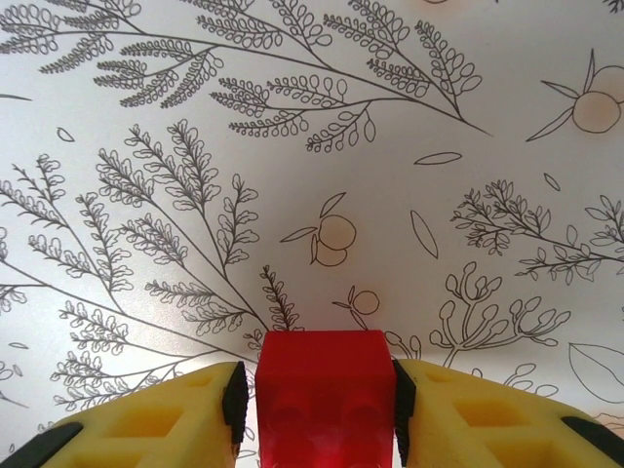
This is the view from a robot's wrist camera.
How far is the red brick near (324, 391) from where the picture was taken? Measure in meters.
0.080 meters
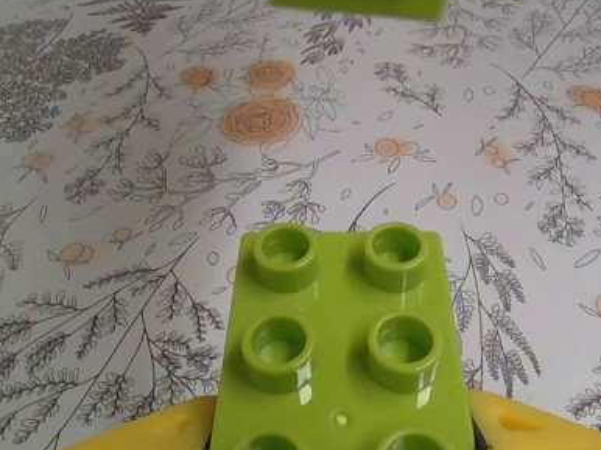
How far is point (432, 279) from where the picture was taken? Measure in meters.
0.088 meters
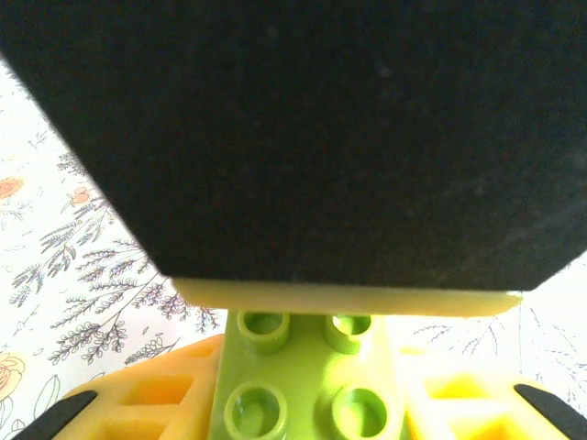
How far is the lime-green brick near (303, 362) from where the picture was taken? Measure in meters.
0.063 meters
